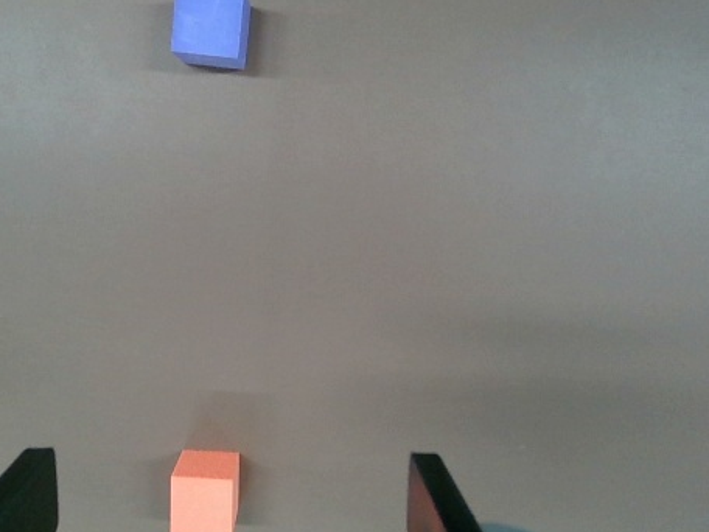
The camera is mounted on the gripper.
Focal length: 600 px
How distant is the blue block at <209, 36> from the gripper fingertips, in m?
0.435
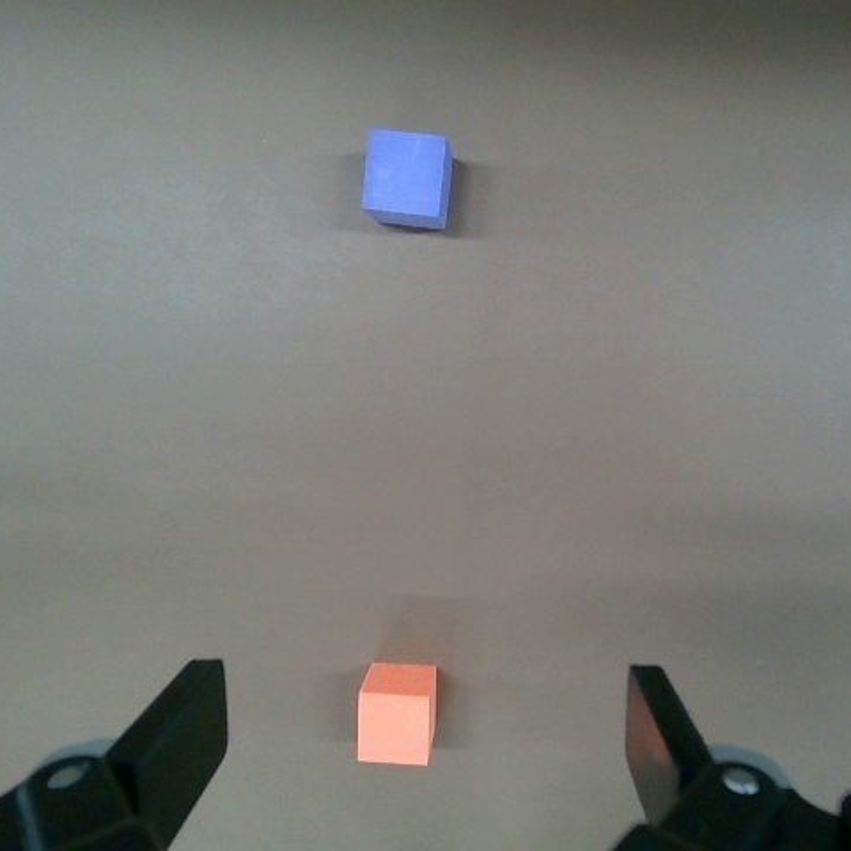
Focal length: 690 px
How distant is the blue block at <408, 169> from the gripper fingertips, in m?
0.442
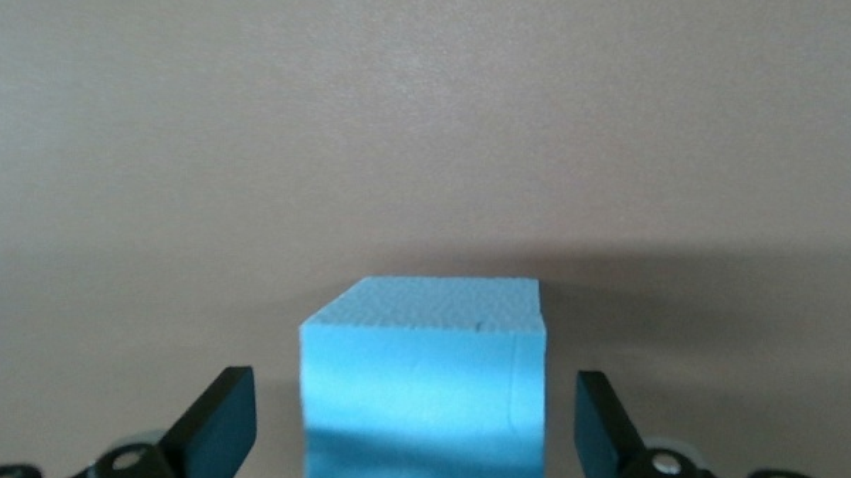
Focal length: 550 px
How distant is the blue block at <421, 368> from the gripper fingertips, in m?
0.040
